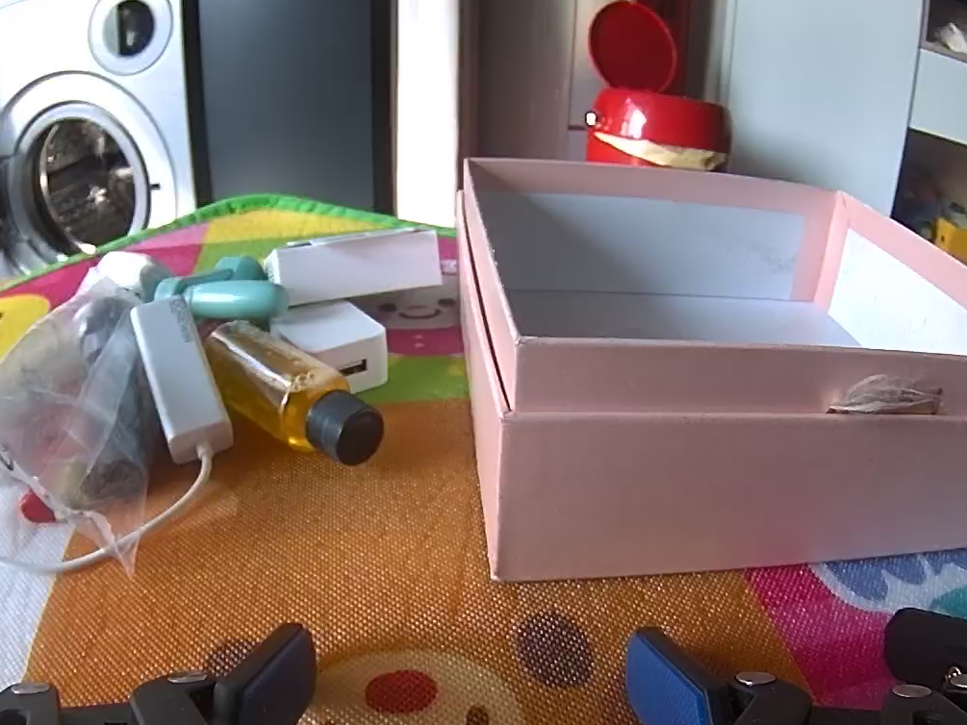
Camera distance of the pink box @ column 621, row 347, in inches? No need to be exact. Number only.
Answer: 6
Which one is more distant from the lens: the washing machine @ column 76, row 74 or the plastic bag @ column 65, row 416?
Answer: washing machine
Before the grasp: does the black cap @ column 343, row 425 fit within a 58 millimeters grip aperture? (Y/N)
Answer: Y
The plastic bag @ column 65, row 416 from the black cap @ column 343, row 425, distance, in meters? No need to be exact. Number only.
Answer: 0.08
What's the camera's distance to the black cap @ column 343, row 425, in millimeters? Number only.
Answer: 210
